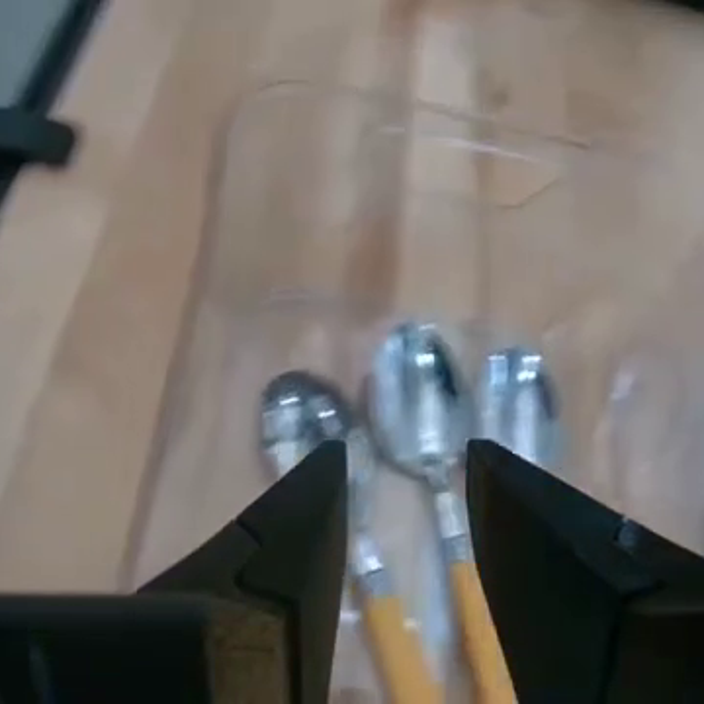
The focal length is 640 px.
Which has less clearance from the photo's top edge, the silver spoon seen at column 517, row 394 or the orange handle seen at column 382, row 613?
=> the silver spoon
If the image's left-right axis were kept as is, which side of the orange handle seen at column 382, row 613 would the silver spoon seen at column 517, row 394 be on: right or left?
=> right
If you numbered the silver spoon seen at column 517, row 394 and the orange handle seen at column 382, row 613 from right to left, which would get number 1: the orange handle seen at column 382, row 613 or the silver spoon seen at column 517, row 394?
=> the silver spoon
